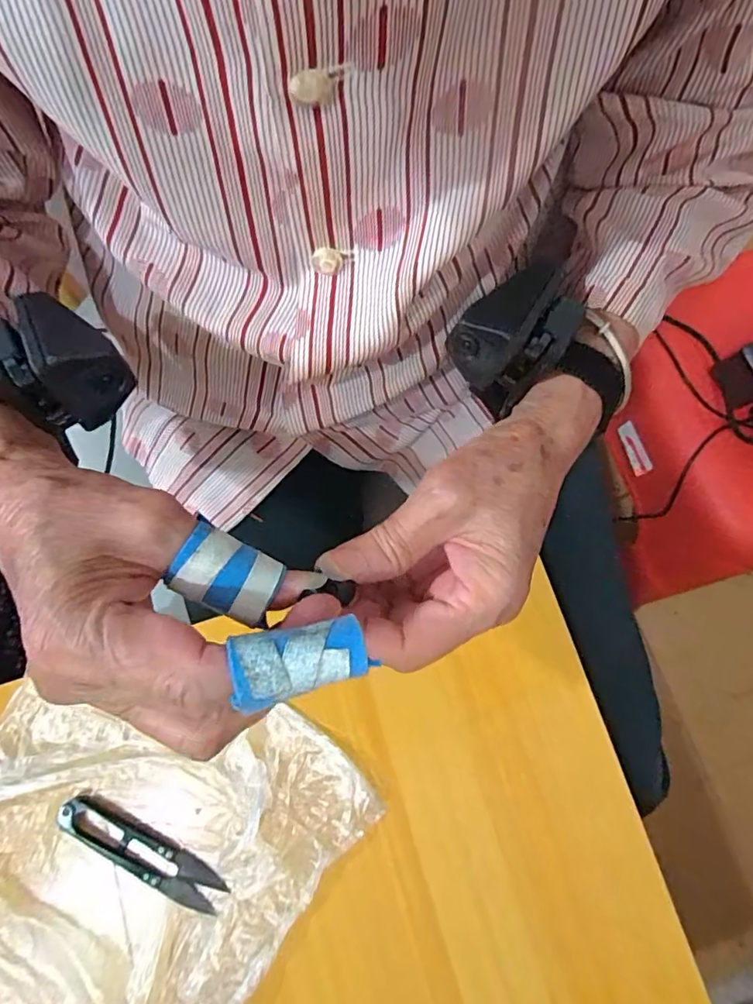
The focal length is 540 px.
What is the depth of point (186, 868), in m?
0.303
